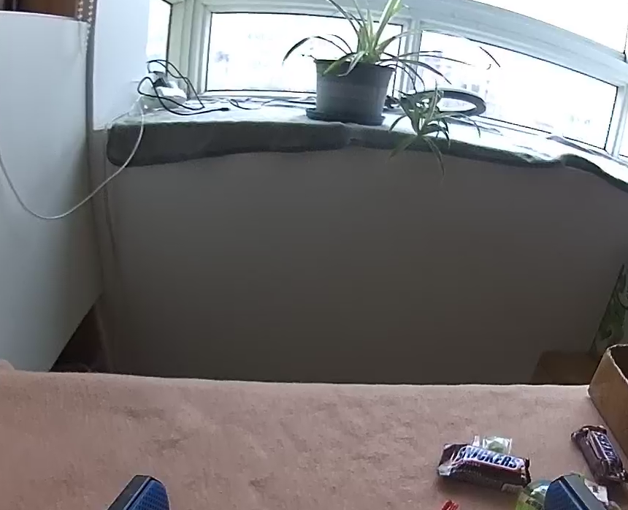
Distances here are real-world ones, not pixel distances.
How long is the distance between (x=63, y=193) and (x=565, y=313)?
3.377ft

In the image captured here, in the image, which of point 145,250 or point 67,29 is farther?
point 145,250

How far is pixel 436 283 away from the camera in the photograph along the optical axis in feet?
2.800

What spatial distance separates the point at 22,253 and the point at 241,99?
3.196 ft

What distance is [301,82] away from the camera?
1.460 metres

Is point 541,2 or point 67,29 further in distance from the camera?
point 541,2

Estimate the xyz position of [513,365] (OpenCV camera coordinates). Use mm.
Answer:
(464, 245, 948)

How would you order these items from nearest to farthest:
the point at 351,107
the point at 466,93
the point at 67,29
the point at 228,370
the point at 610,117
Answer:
1. the point at 67,29
2. the point at 351,107
3. the point at 228,370
4. the point at 466,93
5. the point at 610,117

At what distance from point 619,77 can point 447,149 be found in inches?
49.69

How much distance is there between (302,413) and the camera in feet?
1.222

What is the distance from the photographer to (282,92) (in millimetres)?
1459

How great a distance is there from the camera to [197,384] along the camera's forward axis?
0.399 m

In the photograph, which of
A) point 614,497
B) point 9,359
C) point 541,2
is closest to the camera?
point 614,497

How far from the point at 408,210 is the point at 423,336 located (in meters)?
0.276

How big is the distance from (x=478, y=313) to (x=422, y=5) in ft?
3.496

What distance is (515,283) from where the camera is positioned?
0.863m

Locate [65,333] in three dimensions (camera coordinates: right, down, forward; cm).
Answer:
(-41.9, 11.0, 66.5)

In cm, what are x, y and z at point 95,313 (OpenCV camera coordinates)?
(-44.6, 9.8, 83.4)

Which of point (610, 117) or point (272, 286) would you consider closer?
point (272, 286)

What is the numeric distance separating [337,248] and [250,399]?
464 millimetres

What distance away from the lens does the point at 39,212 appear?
0.577 meters

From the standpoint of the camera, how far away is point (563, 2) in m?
1.326

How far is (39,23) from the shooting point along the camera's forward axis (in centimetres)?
47.6
